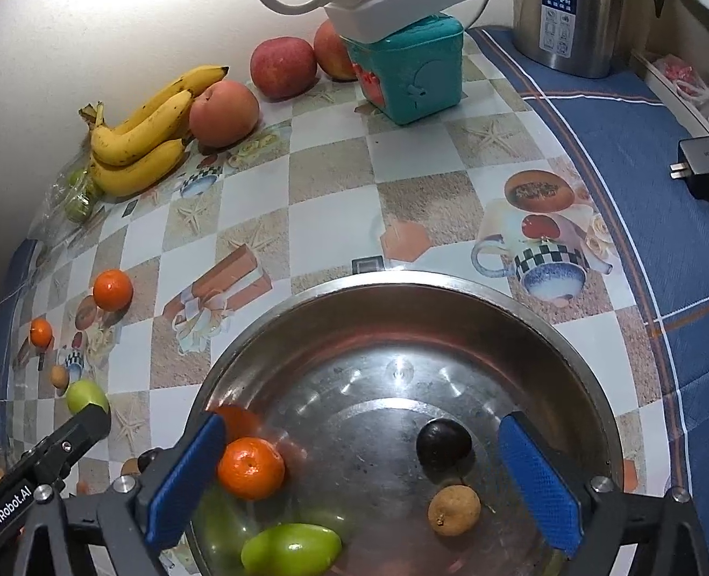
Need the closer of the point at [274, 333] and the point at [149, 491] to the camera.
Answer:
the point at [149, 491]
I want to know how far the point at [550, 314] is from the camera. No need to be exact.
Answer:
about 166 millimetres
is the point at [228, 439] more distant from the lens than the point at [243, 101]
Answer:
no
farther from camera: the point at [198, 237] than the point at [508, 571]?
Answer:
yes
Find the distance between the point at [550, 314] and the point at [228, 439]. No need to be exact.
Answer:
about 202 millimetres
